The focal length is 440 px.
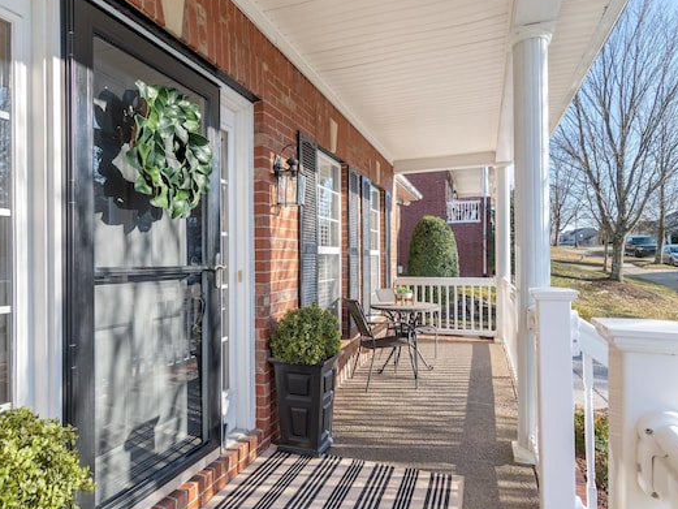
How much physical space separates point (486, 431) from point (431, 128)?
3.79 m

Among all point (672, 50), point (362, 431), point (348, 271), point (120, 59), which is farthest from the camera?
point (672, 50)

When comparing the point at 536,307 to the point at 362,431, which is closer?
the point at 536,307

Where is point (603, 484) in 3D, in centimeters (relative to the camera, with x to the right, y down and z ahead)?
(167, 146, 283)

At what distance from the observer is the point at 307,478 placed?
2.55 m

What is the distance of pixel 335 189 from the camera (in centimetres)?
493

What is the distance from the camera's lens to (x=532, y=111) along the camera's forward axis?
110 inches

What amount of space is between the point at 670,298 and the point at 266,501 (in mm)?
9070

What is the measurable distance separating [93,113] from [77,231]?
1.54 ft

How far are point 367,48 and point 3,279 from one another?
115 inches

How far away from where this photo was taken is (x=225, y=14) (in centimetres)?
248

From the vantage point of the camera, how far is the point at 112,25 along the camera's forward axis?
1772mm

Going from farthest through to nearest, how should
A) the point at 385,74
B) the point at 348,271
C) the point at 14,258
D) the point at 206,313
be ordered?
the point at 348,271 > the point at 385,74 > the point at 206,313 > the point at 14,258

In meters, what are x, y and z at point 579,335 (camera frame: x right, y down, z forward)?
(1.18, 0.40, 2.20)

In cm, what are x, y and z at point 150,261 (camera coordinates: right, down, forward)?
(-88, 3, 199)

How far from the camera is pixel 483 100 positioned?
4.68 metres

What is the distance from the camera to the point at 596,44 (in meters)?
3.34

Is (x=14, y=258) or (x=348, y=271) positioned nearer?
(x=14, y=258)

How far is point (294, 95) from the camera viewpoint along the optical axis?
3.47m

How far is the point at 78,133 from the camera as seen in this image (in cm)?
159

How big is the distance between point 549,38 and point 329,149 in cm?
213

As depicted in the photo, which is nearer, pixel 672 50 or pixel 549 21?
pixel 549 21

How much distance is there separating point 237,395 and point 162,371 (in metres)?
0.82
